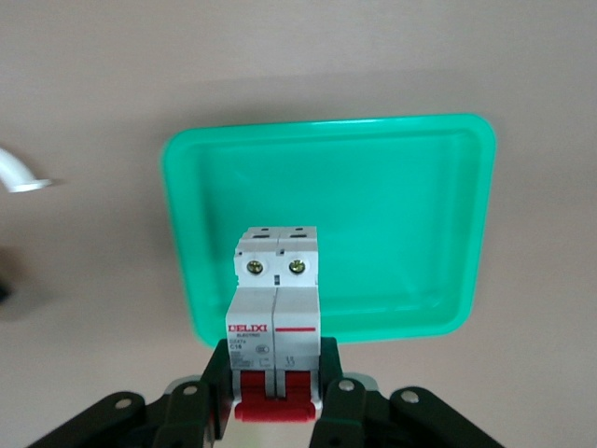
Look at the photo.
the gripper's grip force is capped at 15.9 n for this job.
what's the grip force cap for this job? 15.9 n
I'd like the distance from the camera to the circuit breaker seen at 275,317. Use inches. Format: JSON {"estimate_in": 5.3}
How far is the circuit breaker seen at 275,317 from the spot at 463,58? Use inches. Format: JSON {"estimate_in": 13.3}
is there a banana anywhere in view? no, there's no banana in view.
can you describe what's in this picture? a black gripper holds a white circuit breaker with a red switch by a green tray on a plain pale surface.
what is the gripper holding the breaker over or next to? a green tray
